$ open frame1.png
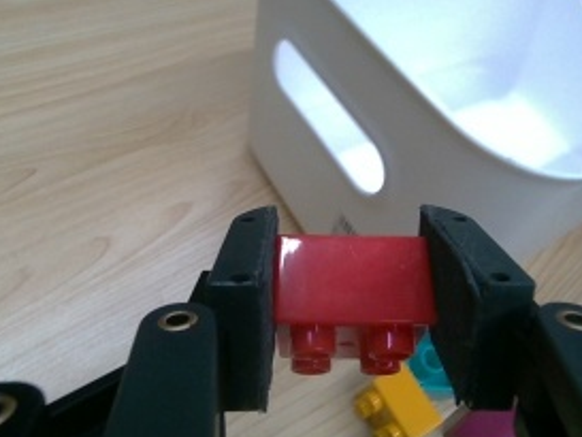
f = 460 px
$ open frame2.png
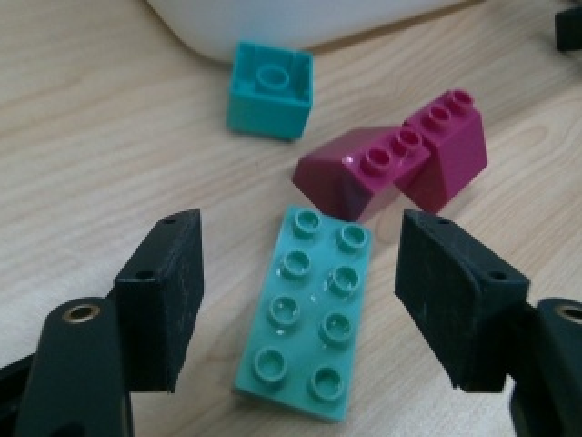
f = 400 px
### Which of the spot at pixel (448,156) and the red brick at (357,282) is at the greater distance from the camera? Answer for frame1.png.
the spot at pixel (448,156)

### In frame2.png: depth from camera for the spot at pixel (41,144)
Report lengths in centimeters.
~14.1 centimeters

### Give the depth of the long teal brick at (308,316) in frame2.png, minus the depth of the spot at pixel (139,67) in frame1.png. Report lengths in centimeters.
-21.3 centimeters

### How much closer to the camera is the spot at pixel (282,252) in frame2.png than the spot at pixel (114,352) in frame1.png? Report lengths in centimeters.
9.7 centimeters

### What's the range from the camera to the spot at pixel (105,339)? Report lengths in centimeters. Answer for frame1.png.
~22.9 centimeters

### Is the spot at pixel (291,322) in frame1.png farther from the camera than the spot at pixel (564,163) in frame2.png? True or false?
false

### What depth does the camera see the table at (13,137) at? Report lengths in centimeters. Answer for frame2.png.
~13.9 centimeters

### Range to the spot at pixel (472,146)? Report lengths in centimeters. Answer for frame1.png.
~13.5 centimeters

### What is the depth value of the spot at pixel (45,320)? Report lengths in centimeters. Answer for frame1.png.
~22.9 centimeters

